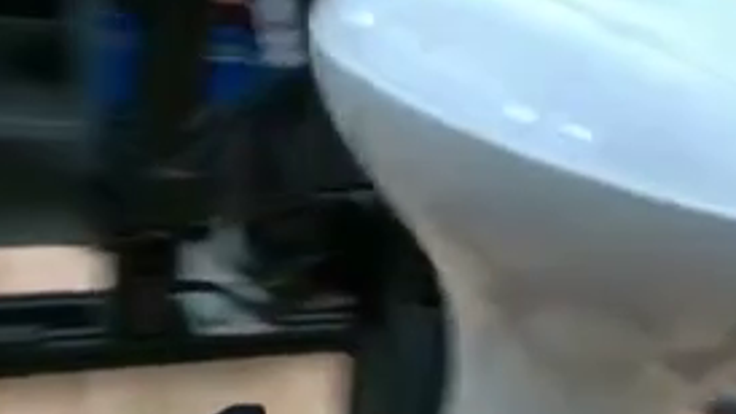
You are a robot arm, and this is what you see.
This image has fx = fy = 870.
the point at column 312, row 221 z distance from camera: 29.0 cm
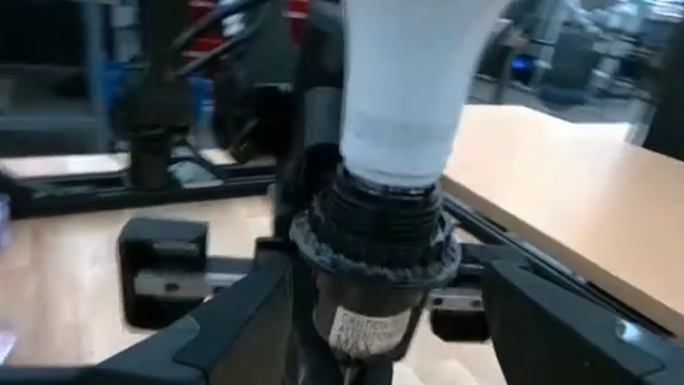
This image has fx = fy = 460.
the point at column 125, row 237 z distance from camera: 19.8 cm
